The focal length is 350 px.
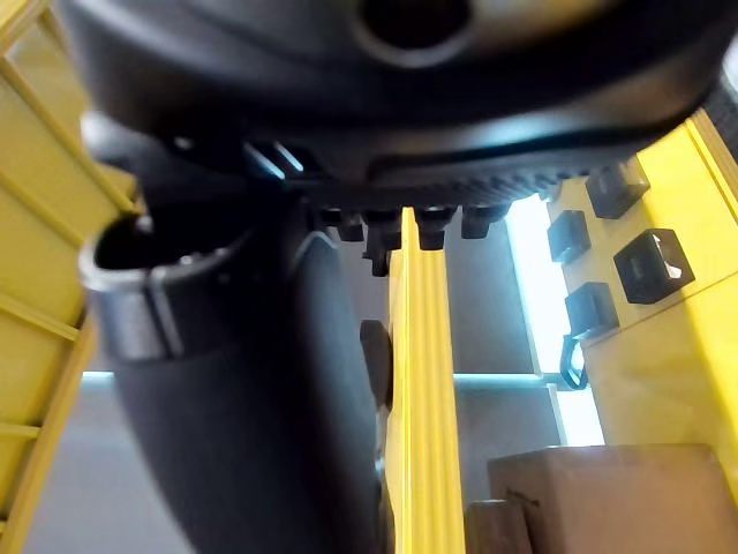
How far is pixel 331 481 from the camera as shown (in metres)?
0.065

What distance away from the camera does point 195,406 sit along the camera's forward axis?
46 millimetres

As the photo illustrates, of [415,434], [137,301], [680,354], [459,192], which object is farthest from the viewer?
[680,354]

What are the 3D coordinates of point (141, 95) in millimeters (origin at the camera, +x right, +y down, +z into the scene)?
(-34, -27, 50)

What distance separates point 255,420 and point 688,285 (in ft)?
2.554

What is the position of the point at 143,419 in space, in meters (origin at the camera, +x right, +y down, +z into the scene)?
(-0.031, 0.018, 0.047)

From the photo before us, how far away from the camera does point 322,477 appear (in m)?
0.063

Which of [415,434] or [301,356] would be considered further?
[415,434]

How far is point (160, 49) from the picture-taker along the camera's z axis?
46mm

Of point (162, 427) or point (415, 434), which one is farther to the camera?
point (415, 434)

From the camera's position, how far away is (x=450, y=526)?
30.1cm

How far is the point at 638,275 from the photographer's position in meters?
0.668

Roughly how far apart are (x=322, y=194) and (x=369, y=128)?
21 millimetres

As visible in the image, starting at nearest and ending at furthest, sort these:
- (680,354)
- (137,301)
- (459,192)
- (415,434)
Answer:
(137,301), (459,192), (415,434), (680,354)

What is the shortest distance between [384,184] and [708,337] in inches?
28.95

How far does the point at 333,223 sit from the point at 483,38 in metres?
0.065

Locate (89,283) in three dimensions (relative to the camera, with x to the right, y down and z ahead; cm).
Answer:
(-3.8, 0.0, 4.6)

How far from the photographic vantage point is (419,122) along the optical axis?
52 mm

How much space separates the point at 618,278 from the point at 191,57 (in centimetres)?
86.1

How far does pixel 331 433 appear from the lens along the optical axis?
64mm

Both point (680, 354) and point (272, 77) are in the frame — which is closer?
point (272, 77)

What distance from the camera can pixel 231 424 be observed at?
0.048 metres

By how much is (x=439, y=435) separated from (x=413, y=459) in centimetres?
3.4
